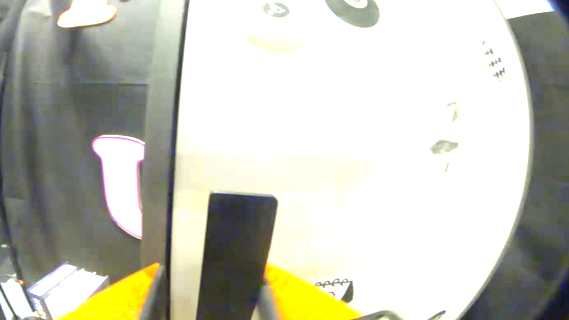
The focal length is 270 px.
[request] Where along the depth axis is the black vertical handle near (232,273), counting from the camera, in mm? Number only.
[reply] 113
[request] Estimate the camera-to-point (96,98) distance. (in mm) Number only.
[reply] 481
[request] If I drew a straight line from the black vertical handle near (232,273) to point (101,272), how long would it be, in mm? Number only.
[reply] 658
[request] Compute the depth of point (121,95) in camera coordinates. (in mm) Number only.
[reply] 493
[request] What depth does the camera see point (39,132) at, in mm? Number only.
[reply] 450
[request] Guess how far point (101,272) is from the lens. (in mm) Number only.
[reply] 521
